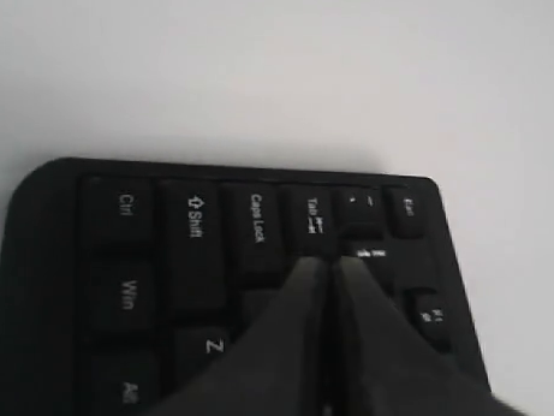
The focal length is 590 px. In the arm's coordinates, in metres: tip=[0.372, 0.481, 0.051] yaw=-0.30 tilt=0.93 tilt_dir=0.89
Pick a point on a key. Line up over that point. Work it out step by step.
Key: at (190, 202)
Spot straight below the gripper: (219, 376)
Error right in the picture ≈ -0.019 m
Error up in the picture ≈ 0.043 m
Picture right, in the arm's axes = (cos(yaw), sin(yaw)) = (cos(-0.30), sin(-0.30)) = (0.955, -0.296)
Picture up, in the arm's axes = (-sin(yaw), cos(yaw)) = (0.296, 0.955)
Move = error right · picture right + error up · picture up = -0.019 · (0.955, -0.296) + 0.043 · (0.296, 0.955) = (-0.005, 0.047) m
Target = tip + move = (0.372, 0.481) + (-0.005, 0.047) = (0.367, 0.528) m
Length of the move = √((-0.005)² + 0.047²) = 0.047 m
Lined up before moving (within 0.02 m)? 0.047 ≥ 0.02, so no
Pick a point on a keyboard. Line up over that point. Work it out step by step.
Keyboard: at (138, 267)
Spot straight below the gripper: (219, 376)
Error right in the picture ≈ -0.030 m
Error up in the picture ≈ 0.022 m
Picture right, in the arm's axes = (cos(yaw), sin(yaw)) = (cos(-0.30), sin(-0.30)) = (0.955, -0.296)
Picture up, in the arm's axes = (-sin(yaw), cos(yaw)) = (0.296, 0.955)
Move = error right · picture right + error up · picture up = -0.030 · (0.955, -0.296) + 0.022 · (0.296, 0.955) = (-0.022, 0.030) m
Target = tip + move = (0.372, 0.481) + (-0.022, 0.030) = (0.350, 0.511) m
Length of the move = √((-0.022)² + 0.030²) = 0.037 m
Lined up before moving (within 0.02 m)? 0.037 ≥ 0.02, so no
